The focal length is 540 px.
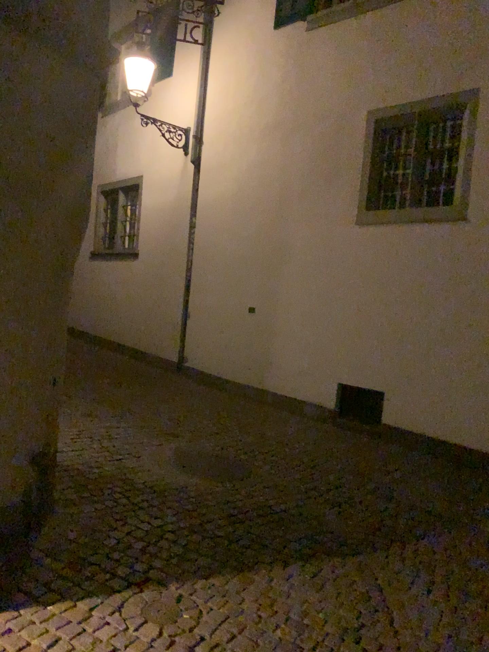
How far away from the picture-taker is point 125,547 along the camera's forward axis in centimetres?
312

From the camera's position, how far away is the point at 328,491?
4.42 meters

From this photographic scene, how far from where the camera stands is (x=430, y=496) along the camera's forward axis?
4.44 metres

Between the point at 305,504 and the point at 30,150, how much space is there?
10.1 ft

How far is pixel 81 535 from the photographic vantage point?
3.20 m

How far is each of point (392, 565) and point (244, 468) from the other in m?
1.71

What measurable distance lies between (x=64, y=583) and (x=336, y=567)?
1538 mm

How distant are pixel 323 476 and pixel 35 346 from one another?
279 centimetres

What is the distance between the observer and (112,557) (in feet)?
9.84

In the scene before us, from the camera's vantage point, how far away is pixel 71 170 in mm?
3227

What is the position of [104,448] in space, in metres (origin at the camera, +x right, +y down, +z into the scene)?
(-1.20, 1.11, 4.66)

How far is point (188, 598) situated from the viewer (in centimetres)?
271

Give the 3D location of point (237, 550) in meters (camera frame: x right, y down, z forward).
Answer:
(-0.04, 1.40, 3.27)

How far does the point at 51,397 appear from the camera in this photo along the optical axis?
3248 millimetres

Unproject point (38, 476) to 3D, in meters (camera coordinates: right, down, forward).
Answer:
(-1.22, 0.94, 3.22)

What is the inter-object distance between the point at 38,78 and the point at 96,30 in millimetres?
618

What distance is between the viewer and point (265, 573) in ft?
10.0
